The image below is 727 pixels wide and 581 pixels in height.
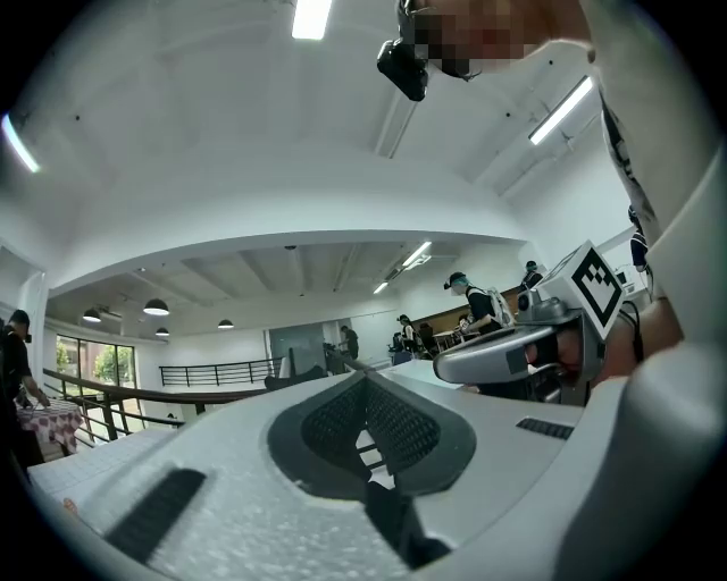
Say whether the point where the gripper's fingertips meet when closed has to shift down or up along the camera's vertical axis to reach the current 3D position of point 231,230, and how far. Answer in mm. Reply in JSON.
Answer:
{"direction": "up", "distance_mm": 540}

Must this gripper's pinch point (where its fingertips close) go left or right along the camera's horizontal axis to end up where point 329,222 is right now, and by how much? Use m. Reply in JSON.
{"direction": "left", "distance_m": 0.310}

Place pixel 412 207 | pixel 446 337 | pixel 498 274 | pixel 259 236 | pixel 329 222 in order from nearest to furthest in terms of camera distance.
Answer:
pixel 259 236, pixel 329 222, pixel 412 207, pixel 498 274, pixel 446 337

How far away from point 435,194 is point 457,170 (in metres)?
1.155

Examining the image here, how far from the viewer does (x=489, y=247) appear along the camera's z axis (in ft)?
12.424

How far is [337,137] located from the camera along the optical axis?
1826mm

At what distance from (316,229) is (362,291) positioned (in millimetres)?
5619

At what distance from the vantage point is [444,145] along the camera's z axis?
2.015 meters

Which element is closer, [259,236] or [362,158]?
[259,236]

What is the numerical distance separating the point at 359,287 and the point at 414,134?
556.8 cm

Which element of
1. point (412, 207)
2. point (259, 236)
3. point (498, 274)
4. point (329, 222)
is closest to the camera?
point (259, 236)

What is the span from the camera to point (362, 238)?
1.652m

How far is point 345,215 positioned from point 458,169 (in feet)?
8.131

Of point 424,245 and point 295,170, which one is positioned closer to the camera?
point 295,170

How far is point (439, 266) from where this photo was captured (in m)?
5.395

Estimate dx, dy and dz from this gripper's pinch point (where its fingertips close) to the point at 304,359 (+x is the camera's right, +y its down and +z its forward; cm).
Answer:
(-225.1, 261.0, 595.8)

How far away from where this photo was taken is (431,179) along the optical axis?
210.8 centimetres

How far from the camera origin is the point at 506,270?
3.442m

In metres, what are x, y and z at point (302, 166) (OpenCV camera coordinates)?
(-0.669, -1.339, 1.582)

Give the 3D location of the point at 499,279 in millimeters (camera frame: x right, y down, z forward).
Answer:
(3331, -231, 3621)

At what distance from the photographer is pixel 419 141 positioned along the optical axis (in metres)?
1.935

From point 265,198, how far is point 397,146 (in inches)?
70.88

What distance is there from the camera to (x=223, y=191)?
1272 mm

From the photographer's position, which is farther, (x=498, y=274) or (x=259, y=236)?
(x=498, y=274)

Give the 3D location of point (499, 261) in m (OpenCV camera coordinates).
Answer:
(3.313, -0.677, 3.578)

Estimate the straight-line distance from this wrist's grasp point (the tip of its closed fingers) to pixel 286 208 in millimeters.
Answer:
1652

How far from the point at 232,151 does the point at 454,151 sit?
3131 millimetres
